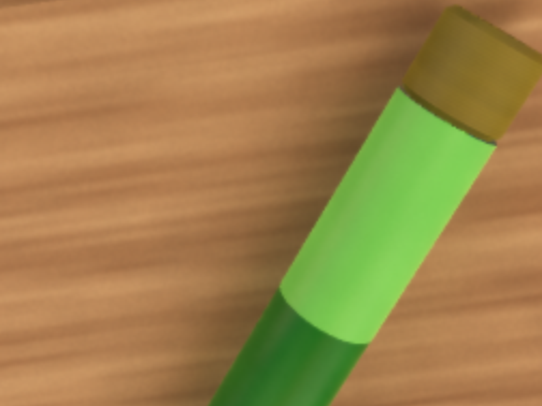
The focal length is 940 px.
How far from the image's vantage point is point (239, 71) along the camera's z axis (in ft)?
0.418

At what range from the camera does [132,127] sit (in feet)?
0.426

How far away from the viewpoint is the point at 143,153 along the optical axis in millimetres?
131

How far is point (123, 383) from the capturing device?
14.3cm

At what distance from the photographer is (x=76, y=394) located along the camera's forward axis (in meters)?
0.144

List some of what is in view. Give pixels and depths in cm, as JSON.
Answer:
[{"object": "marker", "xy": [336, 295], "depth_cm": 12.2}]

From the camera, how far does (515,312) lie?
14.0 cm
